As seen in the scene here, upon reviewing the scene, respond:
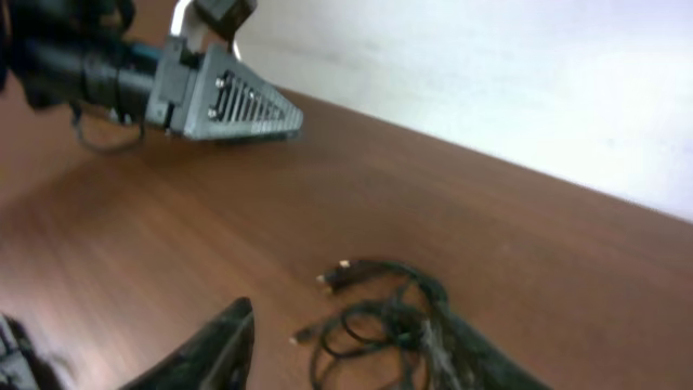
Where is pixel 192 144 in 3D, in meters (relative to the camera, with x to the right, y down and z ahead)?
(-0.370, -0.119, 0.856)

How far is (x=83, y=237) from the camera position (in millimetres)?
662

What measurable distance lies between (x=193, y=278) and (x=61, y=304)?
214 millimetres

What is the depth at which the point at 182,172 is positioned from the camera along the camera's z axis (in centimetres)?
77.7

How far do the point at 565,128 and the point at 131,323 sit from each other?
0.739 m

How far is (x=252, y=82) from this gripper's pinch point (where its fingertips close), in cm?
19.5

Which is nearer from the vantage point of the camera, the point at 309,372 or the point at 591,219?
the point at 309,372

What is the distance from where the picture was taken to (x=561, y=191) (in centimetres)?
60.2

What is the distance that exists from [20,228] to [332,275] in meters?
0.664

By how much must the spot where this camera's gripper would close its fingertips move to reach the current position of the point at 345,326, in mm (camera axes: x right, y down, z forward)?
(3, 143, 373)

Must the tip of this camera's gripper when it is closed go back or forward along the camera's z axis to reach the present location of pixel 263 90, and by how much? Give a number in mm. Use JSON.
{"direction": "forward", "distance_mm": 152}

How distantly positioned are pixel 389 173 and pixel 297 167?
0.194 m

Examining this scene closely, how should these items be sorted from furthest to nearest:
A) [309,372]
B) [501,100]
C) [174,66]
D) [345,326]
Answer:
[501,100] → [345,326] → [309,372] → [174,66]

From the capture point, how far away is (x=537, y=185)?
2.028 feet

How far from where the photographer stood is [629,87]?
18.80 inches

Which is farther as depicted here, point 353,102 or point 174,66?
point 353,102

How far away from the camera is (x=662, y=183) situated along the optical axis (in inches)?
20.54

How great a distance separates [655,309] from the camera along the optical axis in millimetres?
440

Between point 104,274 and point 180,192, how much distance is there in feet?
0.677

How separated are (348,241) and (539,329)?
0.965 feet

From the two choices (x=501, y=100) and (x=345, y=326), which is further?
(x=501, y=100)

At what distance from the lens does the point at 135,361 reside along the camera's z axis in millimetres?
473

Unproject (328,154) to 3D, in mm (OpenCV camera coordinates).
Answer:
(-33, -84, 761)

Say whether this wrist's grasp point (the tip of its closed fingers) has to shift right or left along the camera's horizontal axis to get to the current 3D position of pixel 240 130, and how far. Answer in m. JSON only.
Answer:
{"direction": "left", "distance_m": 0.072}

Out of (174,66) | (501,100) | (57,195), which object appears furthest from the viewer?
(57,195)

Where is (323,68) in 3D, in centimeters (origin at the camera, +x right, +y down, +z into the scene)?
(-5.0, -30.5, 86.0)

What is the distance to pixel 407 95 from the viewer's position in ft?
2.430
